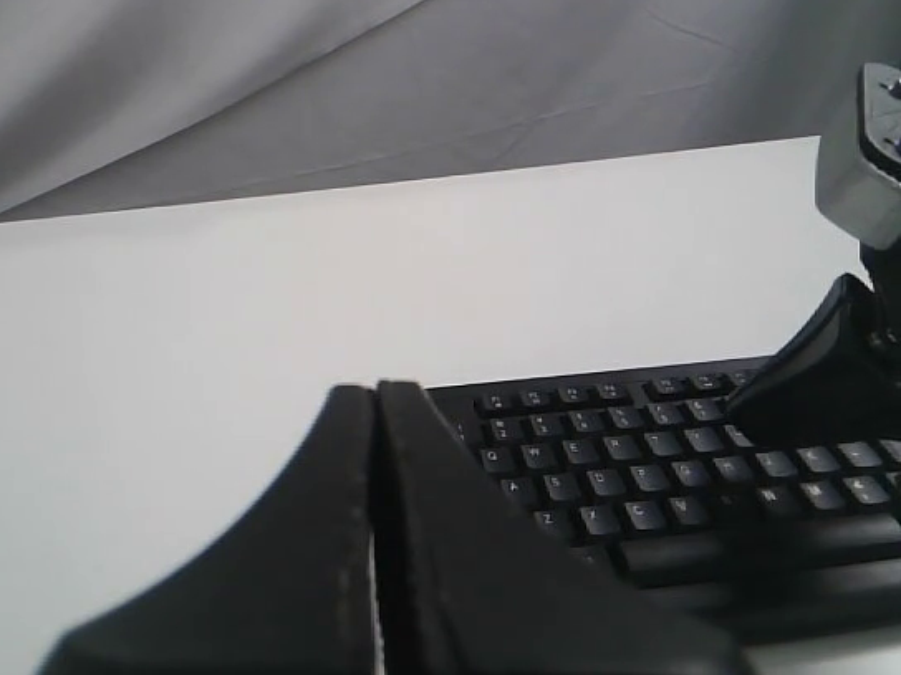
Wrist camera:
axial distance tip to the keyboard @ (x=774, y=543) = 16.4 centimeters
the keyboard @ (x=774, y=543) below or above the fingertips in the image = below
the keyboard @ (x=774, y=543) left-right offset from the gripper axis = 15.9 centimeters to the right
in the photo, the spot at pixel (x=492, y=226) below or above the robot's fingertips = above
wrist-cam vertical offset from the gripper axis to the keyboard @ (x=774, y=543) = 14.8 centimeters down
